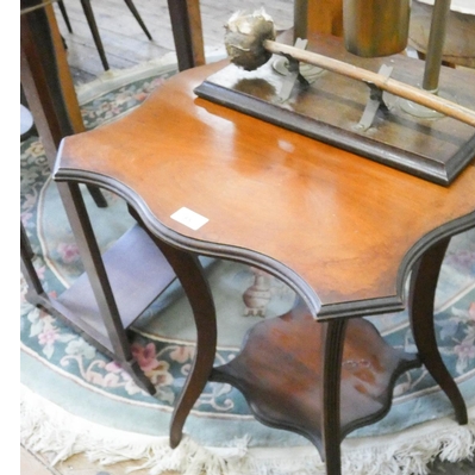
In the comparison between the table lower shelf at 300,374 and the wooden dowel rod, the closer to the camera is the wooden dowel rod.
